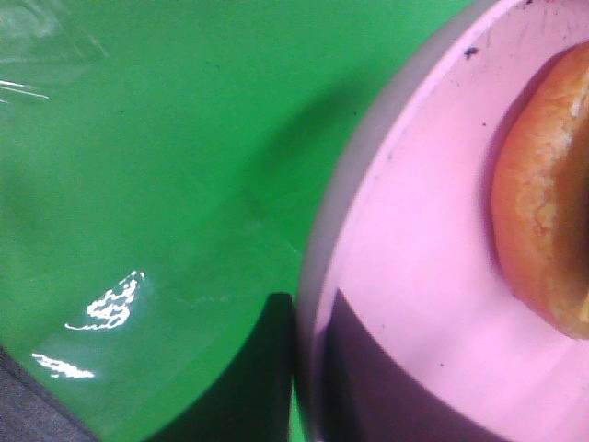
**Question:** depth from camera for point column 69, row 308
No need to be exact.
**Answer:** 0.20 metres

**Question:** Could you check if point column 154, row 37 is closer to the camera than 0.1 metres?
**Answer:** Nope

**Question:** What depth does the camera see point column 319, row 341 at? No need to be exact.
**Answer:** 0.09 metres

**Question:** Depth-wise, point column 25, row 206 or point column 486, row 323: which comes first?
**Answer:** Point column 486, row 323

**Question:** Find how much deeper point column 225, row 343 is than point column 167, row 91 in this image. No need to be exact.
**Answer:** 0.04 metres

**Question:** What's the 3D distance point column 486, row 323 to point column 225, row 343? No need to be exact.
**Answer:** 0.14 metres

**Question:** what is distance between point column 167, row 91 and point column 319, row 341
No need to be exact.
**Answer:** 0.15 metres

